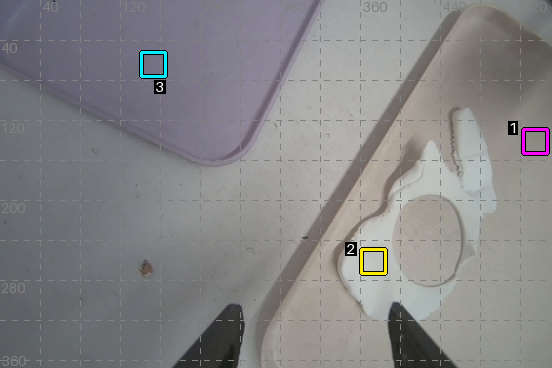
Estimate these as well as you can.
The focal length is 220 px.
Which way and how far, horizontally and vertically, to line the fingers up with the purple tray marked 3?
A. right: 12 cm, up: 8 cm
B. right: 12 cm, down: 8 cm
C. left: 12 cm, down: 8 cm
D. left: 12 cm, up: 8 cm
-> D
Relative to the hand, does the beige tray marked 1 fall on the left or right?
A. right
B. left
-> A
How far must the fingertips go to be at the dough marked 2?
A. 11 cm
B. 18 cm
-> A
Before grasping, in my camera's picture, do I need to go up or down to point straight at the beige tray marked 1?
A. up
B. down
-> A
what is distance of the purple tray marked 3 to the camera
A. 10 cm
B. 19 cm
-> B
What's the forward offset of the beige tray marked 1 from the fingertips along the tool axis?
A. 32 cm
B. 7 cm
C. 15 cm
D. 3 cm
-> C
